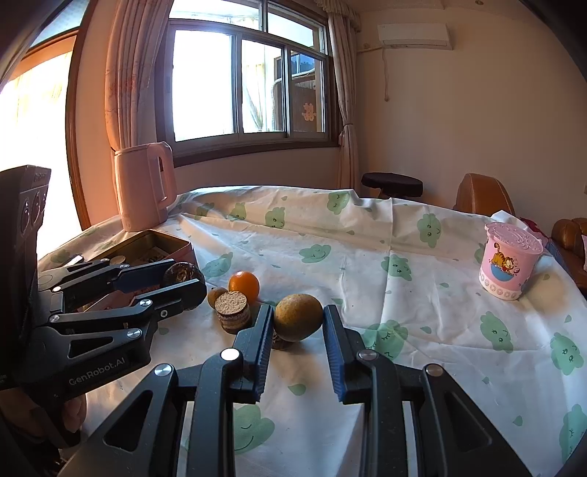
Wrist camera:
### From the camera's point of view, which is nearer: the point at (230, 87) or the point at (302, 155)? Tell me briefly.
Looks like the point at (230, 87).

### How far is the point at (346, 292) from where the picture was taken? Roughly is fine. Tell me briefly.
Roughly 25 centimeters from the viewpoint.

### How far is the point at (302, 155) to the point at (346, 292)? Roughly is fine. Tell me briefly.
They're about 183 centimeters apart.

### Do you think the point at (234, 181) or the point at (179, 126) is closer to the camera? Tell me briefly.
The point at (179, 126) is in front.

### Roughly how far is the point at (209, 367) from the point at (234, 181) in the actual scene? Roughly is fine. Tell me briefly.
It's about 152 centimeters.

### Tell which is farther away: the point at (154, 151) or the point at (209, 367). Tell me briefly.
The point at (154, 151) sits farther back.

### How much is the distance from the point at (154, 151) to the point at (179, 126)? Roughly is fine. Tell me briefly.
About 96 centimeters, straight-line.

